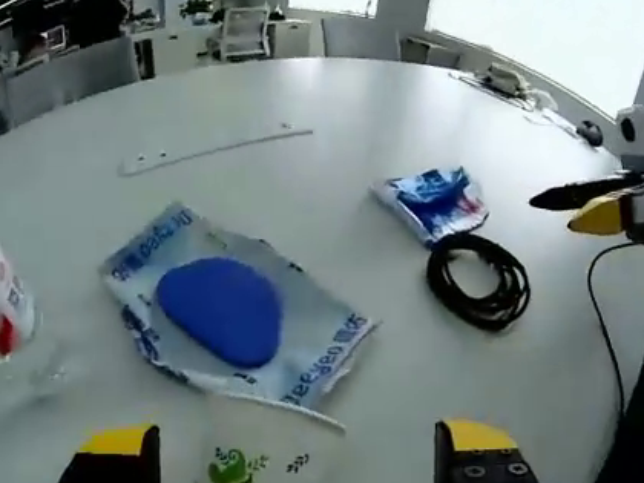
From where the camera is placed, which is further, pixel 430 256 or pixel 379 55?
pixel 379 55

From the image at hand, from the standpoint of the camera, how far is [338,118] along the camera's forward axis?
1.823 ft

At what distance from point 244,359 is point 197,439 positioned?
6.2 cm

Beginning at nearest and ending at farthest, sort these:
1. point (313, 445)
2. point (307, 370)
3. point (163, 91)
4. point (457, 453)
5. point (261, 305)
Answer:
point (457, 453)
point (313, 445)
point (307, 370)
point (261, 305)
point (163, 91)

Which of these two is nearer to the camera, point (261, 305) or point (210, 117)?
point (261, 305)

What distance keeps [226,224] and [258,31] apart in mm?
3238

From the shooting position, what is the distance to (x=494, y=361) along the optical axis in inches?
8.88

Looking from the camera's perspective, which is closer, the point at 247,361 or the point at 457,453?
the point at 457,453

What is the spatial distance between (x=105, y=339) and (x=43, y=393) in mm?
71

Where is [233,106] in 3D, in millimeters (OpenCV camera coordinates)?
(-162, -262, 567)

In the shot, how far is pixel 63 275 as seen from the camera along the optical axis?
239 mm

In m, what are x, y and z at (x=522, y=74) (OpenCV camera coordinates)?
(1.425, -1.234, 1.756)

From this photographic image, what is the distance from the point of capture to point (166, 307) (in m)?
0.219

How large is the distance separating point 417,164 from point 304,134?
0.177 m

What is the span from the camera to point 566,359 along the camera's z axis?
0.759 feet

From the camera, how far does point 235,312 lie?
225 millimetres

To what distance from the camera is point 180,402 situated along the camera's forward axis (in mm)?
176

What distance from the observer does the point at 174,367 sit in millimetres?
189

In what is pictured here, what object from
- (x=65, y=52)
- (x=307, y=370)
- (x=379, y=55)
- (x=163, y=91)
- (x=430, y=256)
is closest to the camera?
(x=307, y=370)

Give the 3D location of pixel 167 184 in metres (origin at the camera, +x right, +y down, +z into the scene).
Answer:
(-0.183, -0.073, 0.356)

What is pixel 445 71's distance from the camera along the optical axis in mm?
1269

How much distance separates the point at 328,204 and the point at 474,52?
248.1 centimetres

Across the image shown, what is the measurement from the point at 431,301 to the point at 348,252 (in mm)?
87
